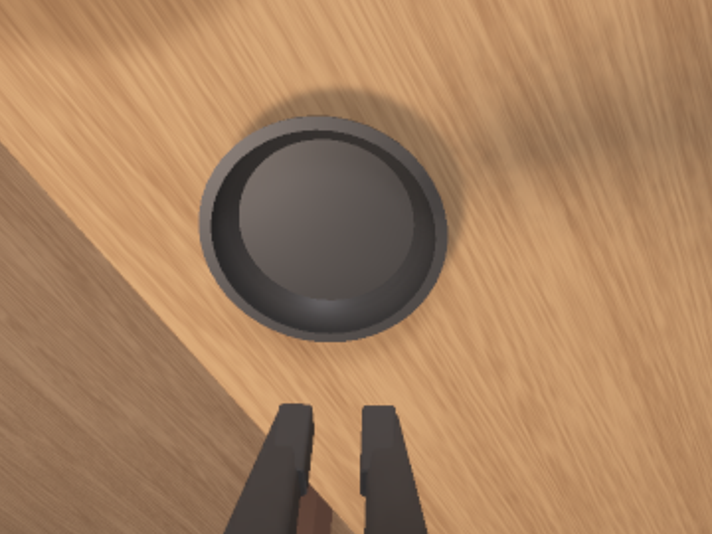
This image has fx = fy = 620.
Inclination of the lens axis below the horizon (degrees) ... 61°
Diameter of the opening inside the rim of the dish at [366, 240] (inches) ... 3 inches
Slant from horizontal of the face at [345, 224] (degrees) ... 0°
